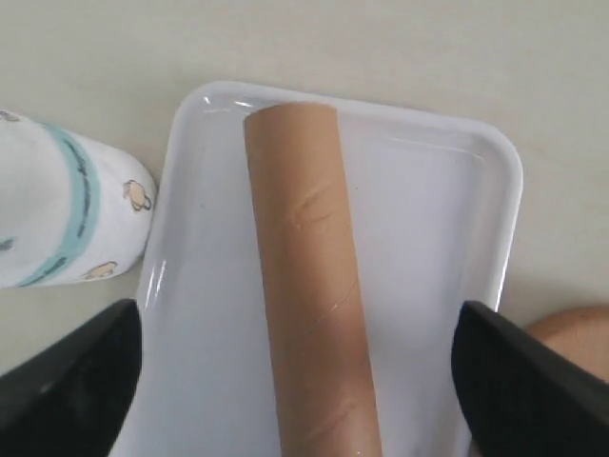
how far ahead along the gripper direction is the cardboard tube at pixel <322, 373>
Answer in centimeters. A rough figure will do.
I'd say 7cm.
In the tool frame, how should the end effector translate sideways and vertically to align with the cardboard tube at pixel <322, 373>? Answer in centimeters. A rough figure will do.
The gripper should go 1cm right and 7cm down.
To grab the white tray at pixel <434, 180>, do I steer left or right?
Looks like right.
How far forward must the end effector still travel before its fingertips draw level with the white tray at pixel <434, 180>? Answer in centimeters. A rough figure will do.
14cm or so.
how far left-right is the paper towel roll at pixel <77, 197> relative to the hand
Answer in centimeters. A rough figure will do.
10cm left, roughly.
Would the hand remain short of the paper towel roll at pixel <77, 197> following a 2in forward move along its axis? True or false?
True.
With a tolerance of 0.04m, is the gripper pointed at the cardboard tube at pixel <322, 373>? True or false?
False.
